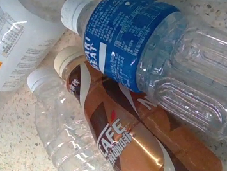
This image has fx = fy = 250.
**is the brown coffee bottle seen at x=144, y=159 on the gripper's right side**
Yes

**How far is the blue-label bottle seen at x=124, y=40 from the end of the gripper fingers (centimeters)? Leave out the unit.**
7.7

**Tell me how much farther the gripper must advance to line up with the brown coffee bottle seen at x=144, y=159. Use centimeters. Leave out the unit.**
4.5

